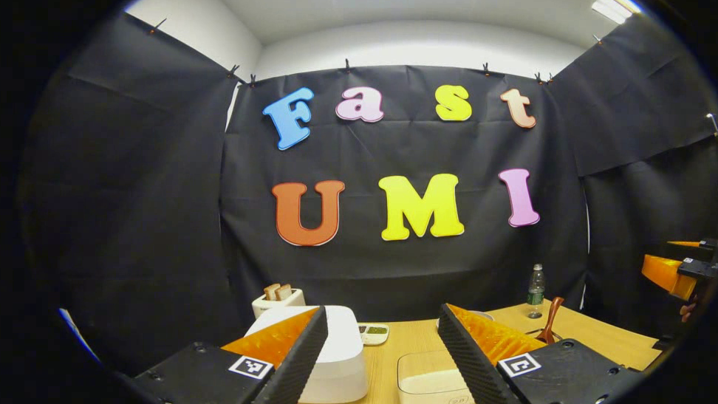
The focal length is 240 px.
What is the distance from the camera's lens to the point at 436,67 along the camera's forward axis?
1040 mm

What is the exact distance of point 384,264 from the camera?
35.32 inches

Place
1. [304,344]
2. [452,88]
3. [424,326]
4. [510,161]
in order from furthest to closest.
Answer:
[452,88]
[510,161]
[424,326]
[304,344]

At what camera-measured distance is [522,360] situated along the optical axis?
52 millimetres

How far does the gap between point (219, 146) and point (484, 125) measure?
1.278 meters

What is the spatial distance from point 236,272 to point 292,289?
337 mm

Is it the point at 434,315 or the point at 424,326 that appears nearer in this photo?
the point at 424,326

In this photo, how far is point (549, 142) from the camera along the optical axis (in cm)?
89.5

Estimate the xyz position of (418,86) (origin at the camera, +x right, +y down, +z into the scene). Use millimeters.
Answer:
(279, -667, 1026)

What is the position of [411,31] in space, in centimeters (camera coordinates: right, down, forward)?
(30.0, -134.2, 118.5)

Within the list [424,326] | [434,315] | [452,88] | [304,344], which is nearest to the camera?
[304,344]

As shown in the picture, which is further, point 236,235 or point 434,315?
point 236,235

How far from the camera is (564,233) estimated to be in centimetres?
80.4

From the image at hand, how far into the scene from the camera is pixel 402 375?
405 millimetres

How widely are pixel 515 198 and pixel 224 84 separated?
5.201 feet

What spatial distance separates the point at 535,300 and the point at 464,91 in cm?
113.5

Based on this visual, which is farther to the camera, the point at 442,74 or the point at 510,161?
the point at 442,74

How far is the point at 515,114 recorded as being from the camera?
948 mm

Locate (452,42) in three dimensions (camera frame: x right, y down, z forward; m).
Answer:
(0.563, -1.211, 1.122)

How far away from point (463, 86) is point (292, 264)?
50.67 inches

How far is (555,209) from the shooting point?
33.02 inches

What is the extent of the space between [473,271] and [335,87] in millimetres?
1179

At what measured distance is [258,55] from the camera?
1541 millimetres
